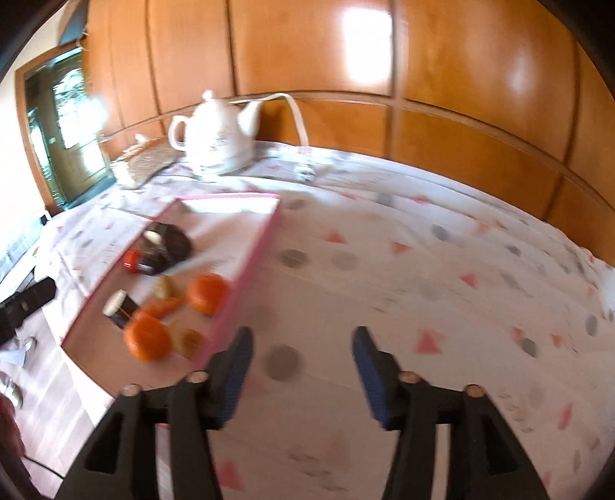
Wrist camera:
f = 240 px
the point at (476, 312) camera depth	8.0 inches
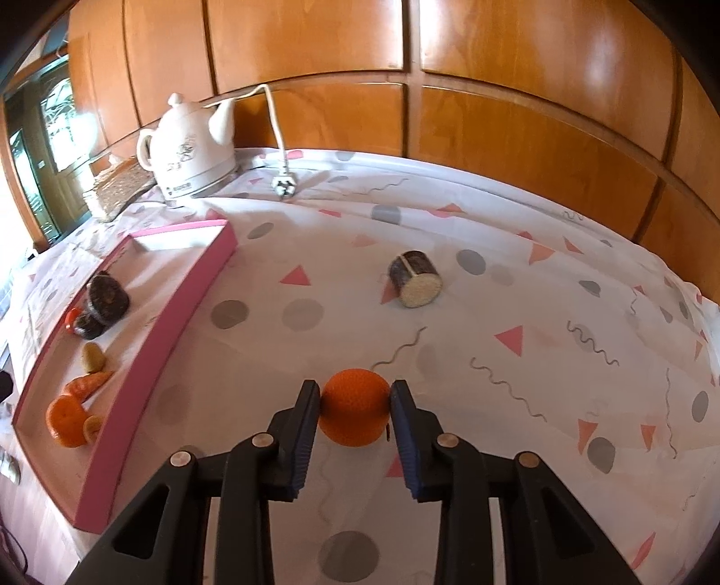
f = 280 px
the point at (291, 297) camera depth	8.4 inches
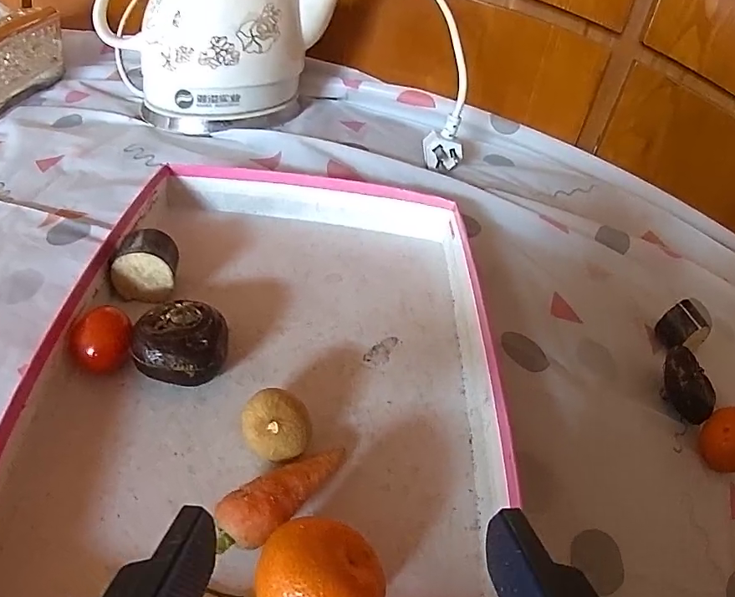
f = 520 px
the point at (161, 55) camera depth	14.7 inches
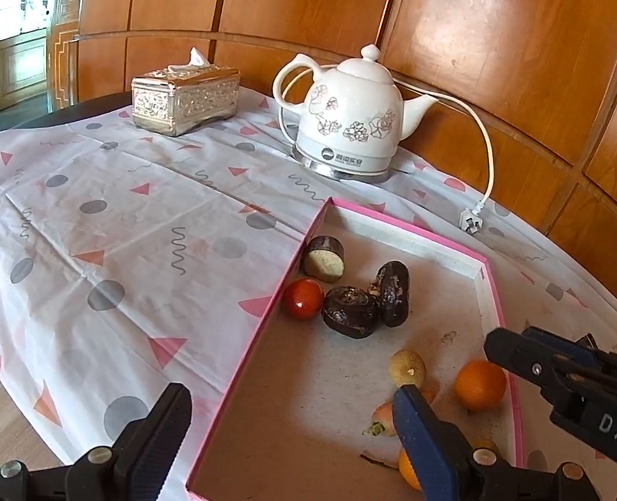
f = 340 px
the point at (136, 152) camera depth	16.6 inches
